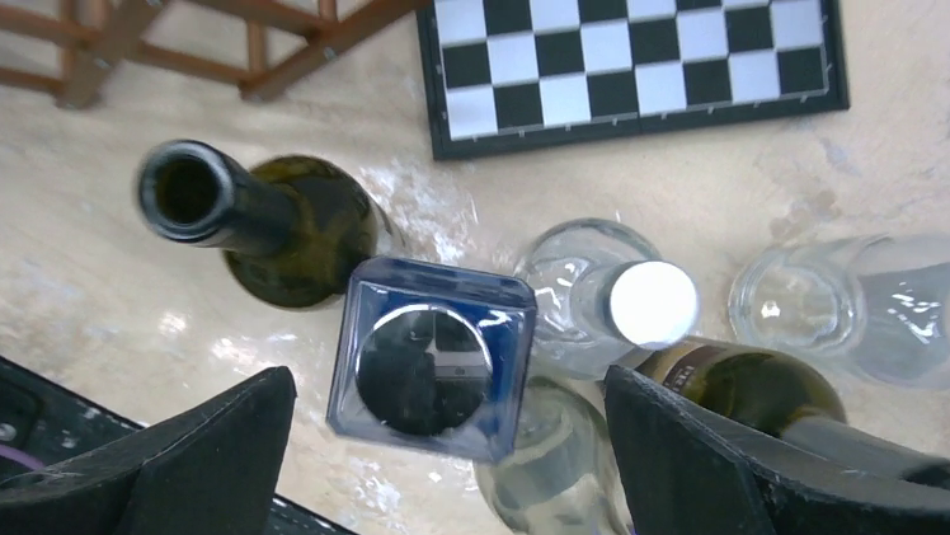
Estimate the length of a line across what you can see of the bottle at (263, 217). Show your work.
Actual size ≈ 6.2 cm
Edges: (231, 270), (303, 155)
Size in the image = sqrt((303 - 231)^2 + (270 - 155)^2) = 136 px
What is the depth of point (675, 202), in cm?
43.7
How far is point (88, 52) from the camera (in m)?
0.349
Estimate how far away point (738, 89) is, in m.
0.413
